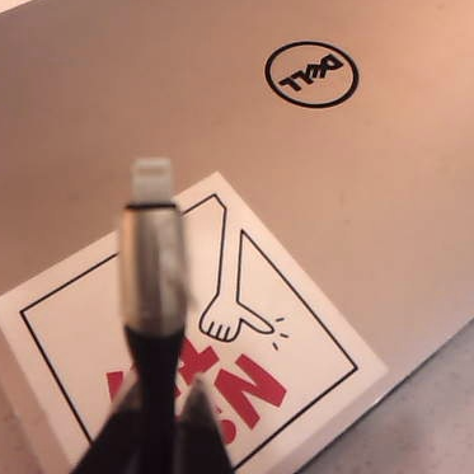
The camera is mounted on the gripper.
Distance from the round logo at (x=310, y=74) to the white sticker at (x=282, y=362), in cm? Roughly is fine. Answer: about 13 centimetres
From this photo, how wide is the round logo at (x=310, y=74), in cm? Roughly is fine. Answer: about 4 centimetres
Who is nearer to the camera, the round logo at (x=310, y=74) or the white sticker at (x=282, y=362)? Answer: the white sticker
